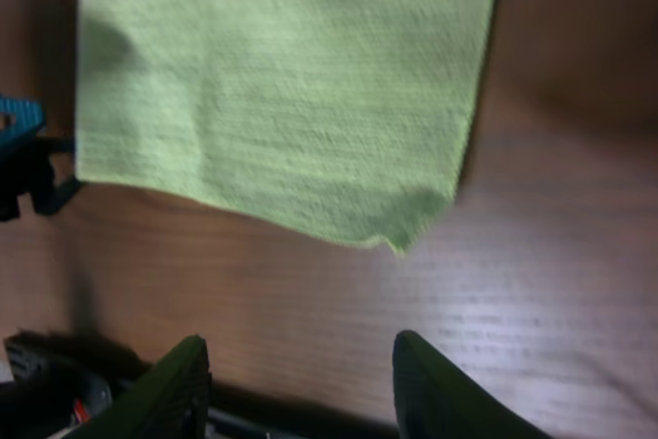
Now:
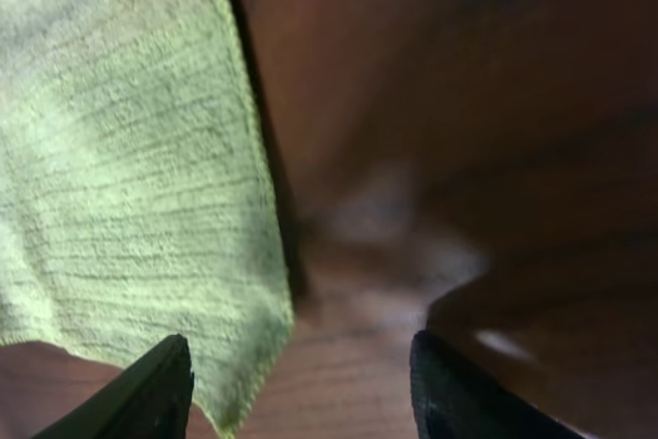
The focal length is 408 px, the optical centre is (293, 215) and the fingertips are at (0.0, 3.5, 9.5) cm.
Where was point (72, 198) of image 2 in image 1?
[268, 77]
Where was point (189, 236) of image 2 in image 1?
[379, 126]
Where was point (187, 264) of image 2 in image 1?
[367, 145]
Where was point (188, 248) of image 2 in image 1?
[374, 135]
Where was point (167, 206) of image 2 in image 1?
[369, 101]
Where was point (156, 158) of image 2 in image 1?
[382, 65]
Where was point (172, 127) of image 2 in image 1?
[407, 45]
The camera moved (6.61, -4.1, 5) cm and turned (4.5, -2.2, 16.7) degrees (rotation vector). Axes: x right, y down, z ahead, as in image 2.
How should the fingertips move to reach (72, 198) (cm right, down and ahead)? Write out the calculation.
Match in image 1: (268, 77)
Lens distortion: small
Without the rotation = (268, 77) rotated by (-4.5, 2.2, -16.7) degrees = (251, 122)
Shift in x = 251 - 72 = 179 px
Pixels from centre = 251 - 293 = -42 px
Depth = (focal length · move right - pixels from centre · move ahead) / shift = (408 · 6.61 - (-42) · 5) / 179 = (2696.88 - (-210)) / 179 = 2906.88 / 179 = 16.2 cm
Right of the camera = (x - centre x) · depth / focal length = (72 - 293) · 16.2 / 408 = -8.8 cm
Down from the camera = (y - centre y) · depth / focal length = (198 - 215) · 16.2 / 408 = -0.7 cm
From the fingertips = (right, down, depth) - fingertips = (-8.8, -0.7, 16.2) - (0.0, 3.5, 9.5) = (-8.8, -4.2, 6.7) cm
Is that point where the fingertips would close? no
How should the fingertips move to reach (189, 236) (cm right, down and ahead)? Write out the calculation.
Match in image 1: (379, 126)
Lens distortion: small
Without the rotation = (379, 126) rotated by (-4.5, 2.2, -16.7) degrees = (369, 135)
Shift in x = 369 - 189 = 180 px
Pixels from centre = 369 - 293 = 76 px
Depth = (focal length · move right - pixels from centre · move ahead) / shift = (408 · 6.61 - 76 · 5) / 180 = (2696.88 - 380) / 180 = 2316.88 / 180 = 12.9 cm
Right of the camera = (x - centre x) · depth / focal length = (189 - 293) · 12.9 / 408 = -3.3 cm
Down from the camera = (y - centre y) · depth / focal length = (236 - 215) · 12.9 / 408 = 0.7 cm
From the fingertips = (right, down, depth) - fingertips = (-3.3, 0.7, 12.9) - (0.0, 3.5, 9.5) = (-3.3, -2.8, 3.4) cm
Is that point where the fingertips would close? no
